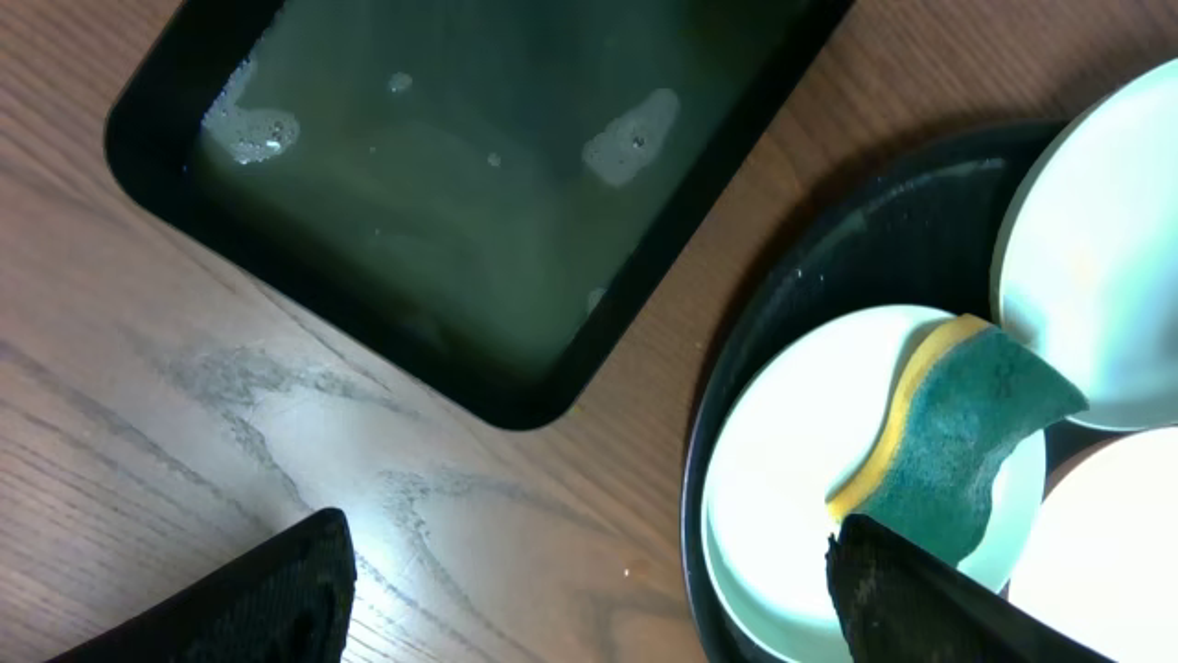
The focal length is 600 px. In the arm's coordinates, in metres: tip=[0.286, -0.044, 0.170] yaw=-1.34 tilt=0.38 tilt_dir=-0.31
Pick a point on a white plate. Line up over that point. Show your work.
White plate: pixel (1086, 266)
Going straight down, the gripper lands at: (510, 357)
Gap right in the image ~ 0.287 m
Gap up in the image ~ 0.044 m
Image right, in the arm's axes = (cos(yaw), sin(yaw)) = (cos(-1.34), sin(-1.34)) = (0.229, -0.973)
Image up, in the arm's axes = (-sin(yaw), cos(yaw)) = (0.973, 0.229)
Move = gap right * image right + gap up * image up = 0.287 * (0.229, -0.973) + 0.044 * (0.973, 0.229) = (0.109, -0.269) m
Target = tip + move = (0.286, -0.044) + (0.109, -0.269) = (0.395, -0.313) m
Length of the move = sqrt(0.109**2 + (-0.269)**2) = 0.290 m
Lined up before moving (within 0.02 m)? 0.290 >= 0.02, so no
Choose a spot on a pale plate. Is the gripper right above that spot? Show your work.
Pale plate: pixel (1094, 582)
Going straight down, the gripper lands at: (510, 357)
Gap right in the image ~ 0.327 m
Gap up in the image ~ -0.135 m
Image right, in the arm's axes = (cos(yaw), sin(yaw)) = (cos(-1.34), sin(-1.34)) = (0.229, -0.973)
Image up, in the arm's axes = (-sin(yaw), cos(yaw)) = (0.973, 0.229)
Move = gap right * image right + gap up * image up = 0.327 * (0.229, -0.973) + (-0.135) * (0.973, 0.229) = (-0.056, -0.349) m
Target = tip + move = (0.286, -0.044) + (-0.056, -0.349) = (0.230, -0.393) m
Length of the move = sqrt((-0.056)**2 + (-0.349)**2) = 0.353 m
Lined up (within 0.02 m)? 0.353 >= 0.02, so no
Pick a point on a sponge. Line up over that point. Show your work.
Sponge: pixel (980, 395)
Going straight down, the gripper lands at: (510, 357)
Gap right in the image ~ 0.198 m
Gap up in the image ~ -0.013 m
Image right, in the arm's axes = (cos(yaw), sin(yaw)) = (cos(-1.34), sin(-1.34)) = (0.229, -0.973)
Image up, in the arm's axes = (-sin(yaw), cos(yaw)) = (0.973, 0.229)
Move = gap right * image right + gap up * image up = 0.198 * (0.229, -0.973) + (-0.013) * (0.973, 0.229) = (0.033, -0.196) m
Target = tip + move = (0.286, -0.044) + (0.033, -0.196) = (0.319, -0.240) m
Length of the move = sqrt(0.033**2 + (-0.196)**2) = 0.199 m
Lined up before moving (within 0.02 m)? 0.199 >= 0.02, so no
